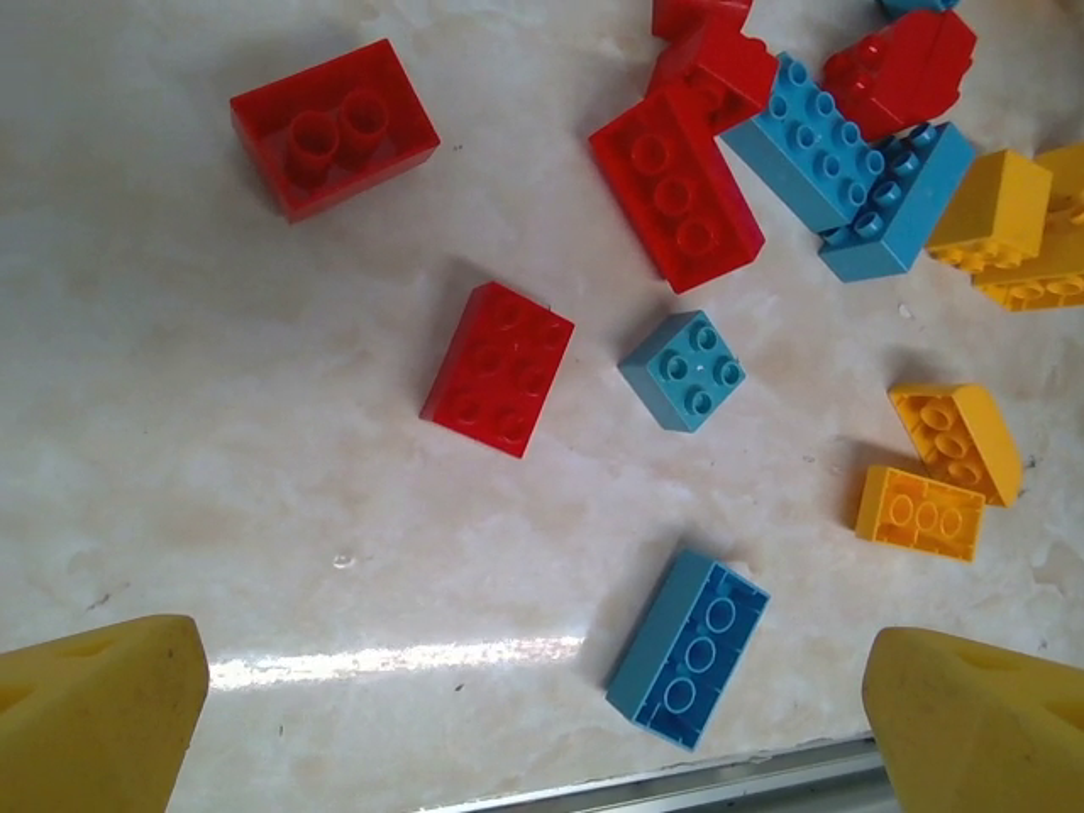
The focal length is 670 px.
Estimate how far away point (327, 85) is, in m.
0.18
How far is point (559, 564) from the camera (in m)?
0.24
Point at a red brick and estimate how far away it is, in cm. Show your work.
Position in the image: (498, 368)
Edge pixels: (470, 437), (529, 298)
Apparent size = sqrt((529 - 470)**2 + (437 - 298)**2) = 151 px
Actual size ~ 4.7 cm
Distance from the camera = focal length * actual size / apparent size = 670 * 4.7 / 151 = 20.9 cm
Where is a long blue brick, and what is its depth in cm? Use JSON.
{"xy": [688, 647], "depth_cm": 23.7}
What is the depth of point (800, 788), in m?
0.30
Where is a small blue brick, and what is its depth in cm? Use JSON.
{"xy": [683, 368], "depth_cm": 23.1}
